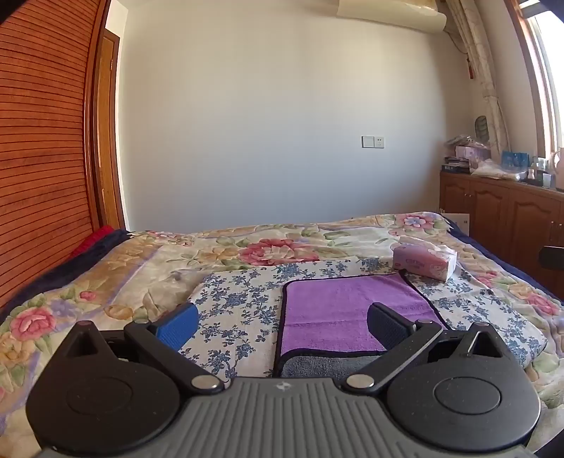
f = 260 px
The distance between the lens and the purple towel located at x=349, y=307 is 18.9 in.
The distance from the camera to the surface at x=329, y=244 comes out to 37.1 in.
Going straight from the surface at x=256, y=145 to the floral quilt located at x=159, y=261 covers 47.9 in.
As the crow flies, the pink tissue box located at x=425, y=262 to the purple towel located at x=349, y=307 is 9.7 in.
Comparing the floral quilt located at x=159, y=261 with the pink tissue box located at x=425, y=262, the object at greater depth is the floral quilt.
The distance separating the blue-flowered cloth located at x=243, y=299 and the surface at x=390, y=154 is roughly 66.4 in.
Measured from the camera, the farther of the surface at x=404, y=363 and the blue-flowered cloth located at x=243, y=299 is the blue-flowered cloth located at x=243, y=299.
